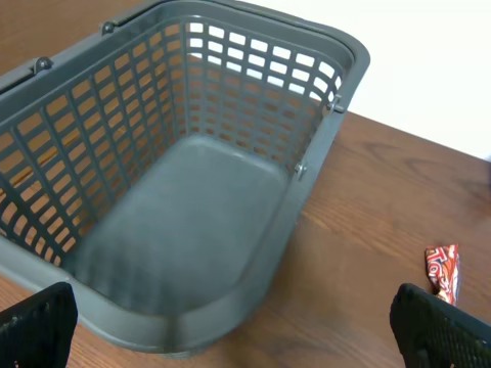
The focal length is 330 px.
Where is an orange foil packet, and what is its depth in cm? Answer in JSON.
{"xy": [441, 256], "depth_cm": 50.3}
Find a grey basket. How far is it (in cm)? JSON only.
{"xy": [114, 173], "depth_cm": 50.7}
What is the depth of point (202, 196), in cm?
56.0
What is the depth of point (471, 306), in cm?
48.4
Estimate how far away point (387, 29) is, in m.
0.629
